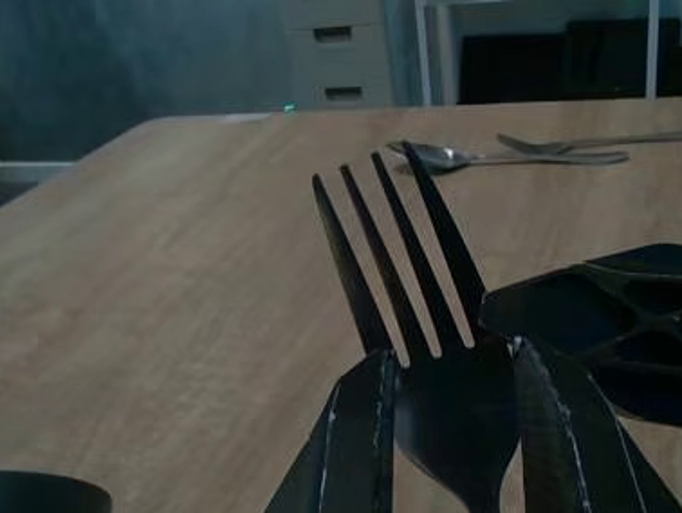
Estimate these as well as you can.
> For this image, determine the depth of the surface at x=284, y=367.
Roughly 38.9 cm.
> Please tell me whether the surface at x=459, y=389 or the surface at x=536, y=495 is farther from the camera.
The surface at x=459, y=389.
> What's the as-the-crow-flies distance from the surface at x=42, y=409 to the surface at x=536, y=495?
Roughly 36.3 cm.
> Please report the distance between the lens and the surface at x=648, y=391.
Roughly 10.1 cm.
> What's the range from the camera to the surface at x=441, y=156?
Roughly 58.4 cm.
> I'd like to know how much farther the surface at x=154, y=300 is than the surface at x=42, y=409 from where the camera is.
Roughly 8.3 cm.
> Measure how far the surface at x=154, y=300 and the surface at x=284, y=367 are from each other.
Roughly 12.9 cm.
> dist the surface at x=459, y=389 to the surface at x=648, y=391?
Roughly 3.2 cm.
